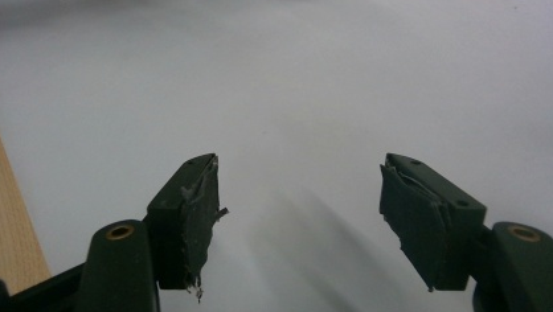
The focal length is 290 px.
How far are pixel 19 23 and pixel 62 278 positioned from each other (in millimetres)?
286

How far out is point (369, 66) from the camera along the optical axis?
0.654 feet

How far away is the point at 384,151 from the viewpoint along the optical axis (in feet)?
0.501

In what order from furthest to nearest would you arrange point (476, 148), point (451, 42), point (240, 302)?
1. point (451, 42)
2. point (476, 148)
3. point (240, 302)

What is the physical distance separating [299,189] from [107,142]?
4.31 inches

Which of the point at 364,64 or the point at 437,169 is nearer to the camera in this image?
the point at 437,169

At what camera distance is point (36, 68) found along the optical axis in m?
0.204

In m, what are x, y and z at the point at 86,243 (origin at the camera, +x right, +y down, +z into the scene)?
(-0.082, 0.038, 0.123)

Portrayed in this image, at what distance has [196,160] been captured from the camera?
0.304 feet

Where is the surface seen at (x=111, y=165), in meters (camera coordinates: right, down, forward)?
(-0.086, 0.005, 0.149)

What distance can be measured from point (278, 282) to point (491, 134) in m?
0.142

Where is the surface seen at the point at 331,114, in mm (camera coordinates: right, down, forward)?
(33, -25, 171)

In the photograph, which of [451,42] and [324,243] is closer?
[324,243]

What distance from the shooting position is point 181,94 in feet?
0.603

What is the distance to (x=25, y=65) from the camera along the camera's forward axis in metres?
0.205

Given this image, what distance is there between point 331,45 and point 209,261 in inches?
6.89

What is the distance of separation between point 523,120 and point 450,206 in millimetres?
146

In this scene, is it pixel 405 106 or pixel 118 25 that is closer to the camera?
pixel 405 106

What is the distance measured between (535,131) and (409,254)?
0.140 meters

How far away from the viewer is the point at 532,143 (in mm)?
155

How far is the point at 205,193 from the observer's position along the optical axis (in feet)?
0.272

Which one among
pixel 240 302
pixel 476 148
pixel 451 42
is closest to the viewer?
pixel 240 302

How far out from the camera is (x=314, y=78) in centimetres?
19.2
